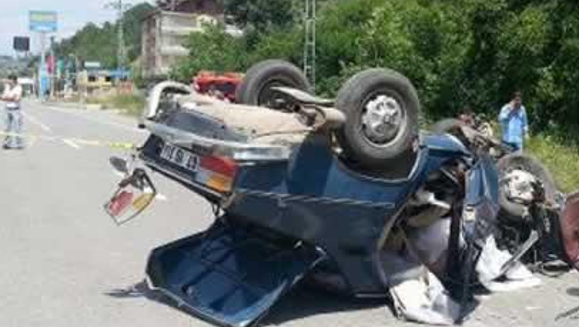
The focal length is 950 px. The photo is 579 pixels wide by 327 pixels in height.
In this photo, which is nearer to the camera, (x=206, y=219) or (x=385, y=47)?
(x=206, y=219)

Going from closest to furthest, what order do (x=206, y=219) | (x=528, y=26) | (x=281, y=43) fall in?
(x=206, y=219) < (x=528, y=26) < (x=281, y=43)

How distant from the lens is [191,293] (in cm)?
618

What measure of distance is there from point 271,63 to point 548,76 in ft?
53.7

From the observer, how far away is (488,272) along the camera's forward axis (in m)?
6.80

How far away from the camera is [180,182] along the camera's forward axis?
6.08m

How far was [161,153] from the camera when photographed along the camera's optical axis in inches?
244

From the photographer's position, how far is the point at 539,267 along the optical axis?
7354mm

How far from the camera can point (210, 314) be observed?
5855 millimetres

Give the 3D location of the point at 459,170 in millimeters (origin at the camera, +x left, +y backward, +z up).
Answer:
(-1119, -6184, -46)

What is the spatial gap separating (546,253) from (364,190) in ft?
7.54

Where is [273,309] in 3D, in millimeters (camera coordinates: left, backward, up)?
(106, -6159, -944)

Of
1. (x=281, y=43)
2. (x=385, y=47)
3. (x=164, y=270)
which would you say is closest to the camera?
(x=164, y=270)

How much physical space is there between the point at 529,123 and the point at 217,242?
1771cm

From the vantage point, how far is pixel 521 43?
23.3 meters

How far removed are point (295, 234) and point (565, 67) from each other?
1739 centimetres

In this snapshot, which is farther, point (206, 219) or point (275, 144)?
point (206, 219)

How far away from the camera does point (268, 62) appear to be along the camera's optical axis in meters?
7.27

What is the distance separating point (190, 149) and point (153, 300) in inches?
49.8

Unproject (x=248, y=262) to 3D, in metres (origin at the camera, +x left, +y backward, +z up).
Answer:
(0.26, -6.11, -0.63)

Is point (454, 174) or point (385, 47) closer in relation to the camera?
point (454, 174)

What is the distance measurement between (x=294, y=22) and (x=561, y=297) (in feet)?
215

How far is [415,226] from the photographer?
6.43 meters
